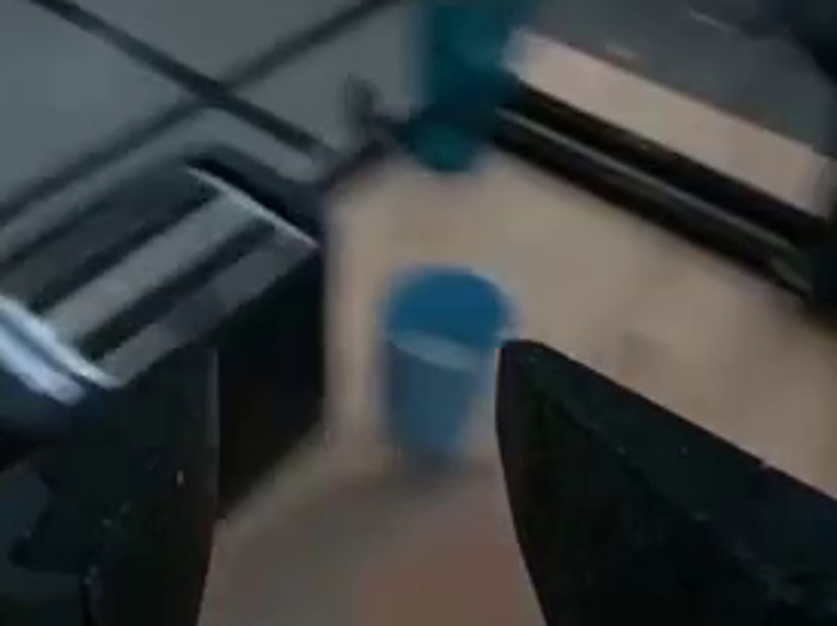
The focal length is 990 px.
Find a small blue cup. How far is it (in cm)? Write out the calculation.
Pixel: (447, 316)
Edges: (403, 451), (460, 270)
Size in pixels = √((460 - 403)² + (451 - 270)²) = 190 px
Physical size ≈ 11.5 cm
Depth = focal length · physical size / size in pixels = 990 · 11.5 / 190 = 59.9 cm
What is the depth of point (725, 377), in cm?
66.6
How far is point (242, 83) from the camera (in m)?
2.503
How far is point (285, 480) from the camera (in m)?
0.592
